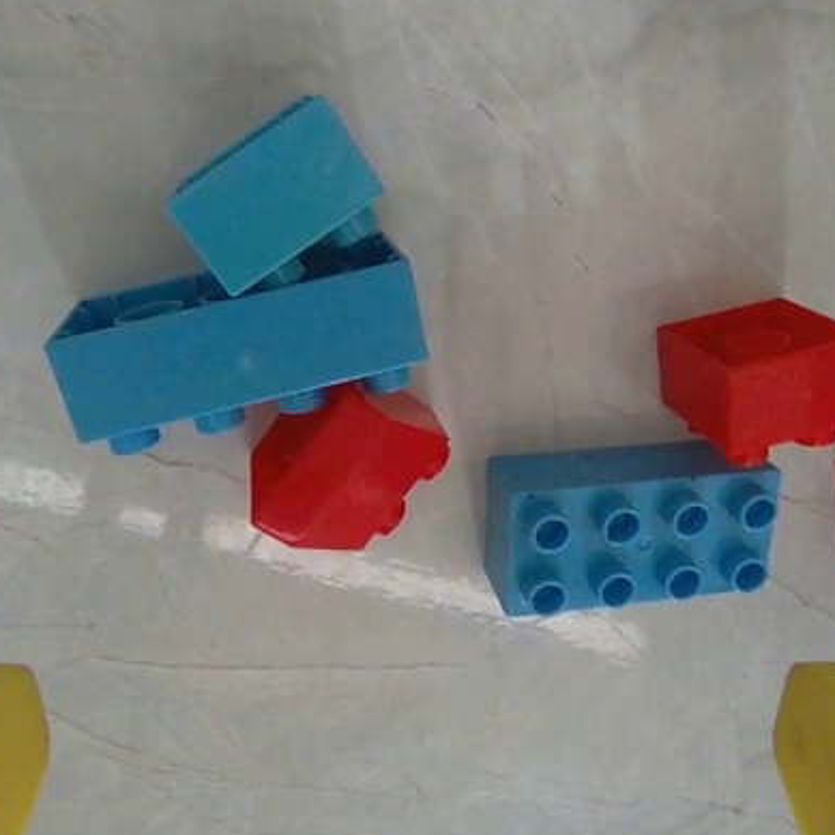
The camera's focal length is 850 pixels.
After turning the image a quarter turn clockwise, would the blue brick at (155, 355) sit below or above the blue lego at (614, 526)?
above
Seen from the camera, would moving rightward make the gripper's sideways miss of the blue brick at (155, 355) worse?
yes
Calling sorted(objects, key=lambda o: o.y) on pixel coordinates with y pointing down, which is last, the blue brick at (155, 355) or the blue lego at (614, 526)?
the blue lego
